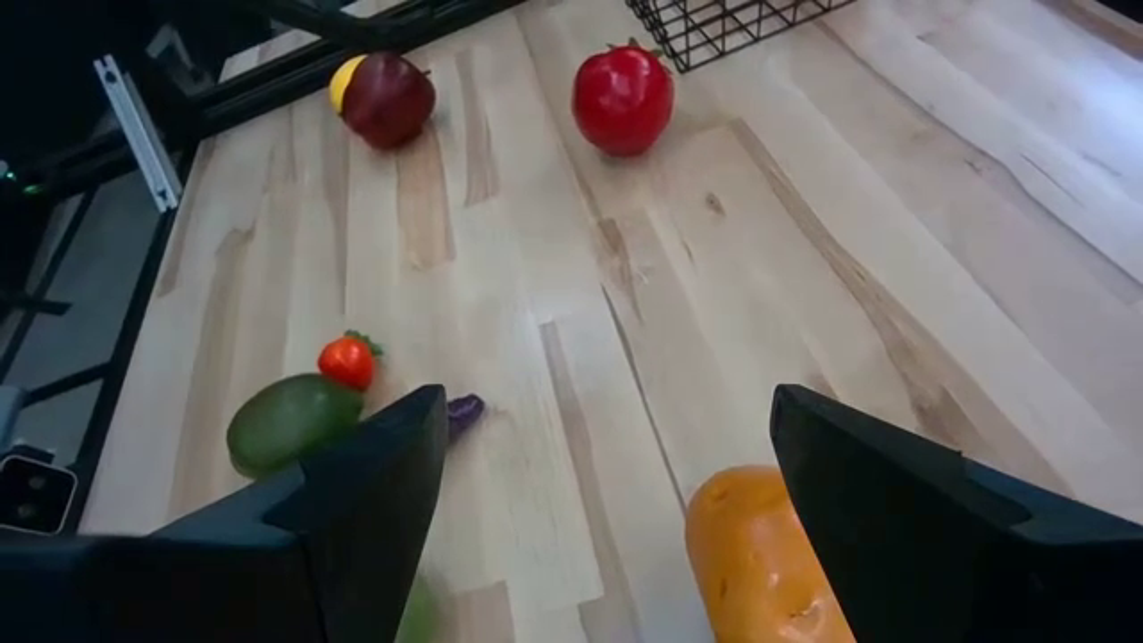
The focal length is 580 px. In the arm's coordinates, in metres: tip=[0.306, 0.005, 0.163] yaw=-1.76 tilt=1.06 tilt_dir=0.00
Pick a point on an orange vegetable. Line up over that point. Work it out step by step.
Orange vegetable: at (763, 586)
Going straight down, the gripper lands at: (711, 580)
Error right in the picture ≈ 0.017 m
Error up in the picture ≈ -0.005 m
Picture right, in the arm's axes = (cos(yaw), sin(yaw)) = (cos(-1.76), sin(-1.76)) = (-0.188, -0.982)
Picture up, in the arm's axes = (-sin(yaw), cos(yaw)) = (0.982, -0.188)
Move = error right × picture right + error up × picture up = 0.017 × (-0.188, -0.982) + (-0.005) × (0.982, -0.188) = (-0.008, -0.016) m
Target = tip + move = (0.306, 0.005) + (-0.008, -0.016) = (0.298, -0.011) m
Length of the move = √((-0.008)² + (-0.016)²) = 0.018 m
Lined up to begin with (within 0.02 m)? 0.018 < 0.02, so yes
